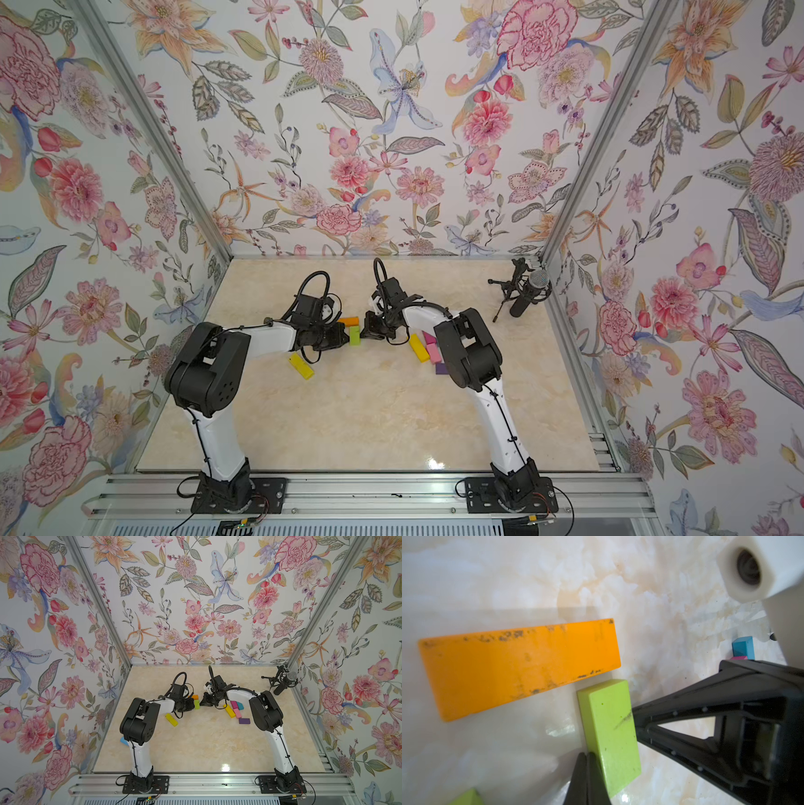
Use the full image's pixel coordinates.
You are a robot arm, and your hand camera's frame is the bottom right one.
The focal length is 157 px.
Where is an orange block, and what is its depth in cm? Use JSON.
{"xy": [520, 667], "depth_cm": 6.7}
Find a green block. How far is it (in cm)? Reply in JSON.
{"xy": [610, 730], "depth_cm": 8.8}
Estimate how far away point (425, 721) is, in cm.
6.2
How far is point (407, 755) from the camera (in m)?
0.06
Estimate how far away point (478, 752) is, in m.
0.07
